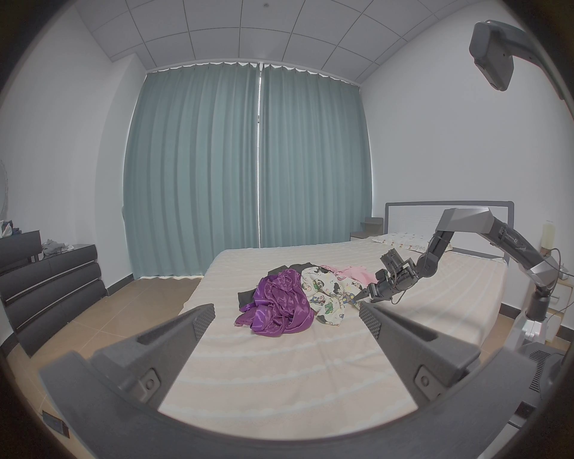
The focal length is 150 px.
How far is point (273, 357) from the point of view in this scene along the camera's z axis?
0.300 metres

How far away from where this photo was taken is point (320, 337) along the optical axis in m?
0.365

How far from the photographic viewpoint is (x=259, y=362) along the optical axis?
285 millimetres

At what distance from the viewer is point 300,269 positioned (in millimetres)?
673

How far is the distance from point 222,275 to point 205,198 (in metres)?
1.105

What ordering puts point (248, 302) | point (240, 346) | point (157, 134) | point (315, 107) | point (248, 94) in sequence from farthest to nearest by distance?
point (315, 107) → point (248, 94) → point (157, 134) → point (248, 302) → point (240, 346)

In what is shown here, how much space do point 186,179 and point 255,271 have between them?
1.377 metres

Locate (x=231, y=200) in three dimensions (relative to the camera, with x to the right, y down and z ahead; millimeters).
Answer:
(-596, -322, 1630)

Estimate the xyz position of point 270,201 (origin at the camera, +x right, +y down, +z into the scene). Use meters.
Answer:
(-0.176, -0.322, 1.746)

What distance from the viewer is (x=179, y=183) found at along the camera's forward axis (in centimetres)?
148.0

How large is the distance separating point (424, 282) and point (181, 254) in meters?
2.128

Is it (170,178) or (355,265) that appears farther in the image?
(170,178)

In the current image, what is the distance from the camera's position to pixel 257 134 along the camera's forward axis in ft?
5.303

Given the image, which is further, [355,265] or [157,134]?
[157,134]

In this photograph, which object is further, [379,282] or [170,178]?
[170,178]

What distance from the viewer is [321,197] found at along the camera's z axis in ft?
6.229

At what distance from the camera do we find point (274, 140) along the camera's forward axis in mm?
1676

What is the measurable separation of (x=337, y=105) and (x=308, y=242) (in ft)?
6.624

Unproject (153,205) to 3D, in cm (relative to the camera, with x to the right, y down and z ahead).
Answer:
(-151.7, -27.4, 142.3)

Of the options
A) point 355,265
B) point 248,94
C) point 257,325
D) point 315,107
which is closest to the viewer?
point 257,325

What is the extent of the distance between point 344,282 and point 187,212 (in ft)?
5.552

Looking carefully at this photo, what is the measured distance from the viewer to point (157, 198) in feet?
4.695

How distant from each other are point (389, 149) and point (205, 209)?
238.2 cm
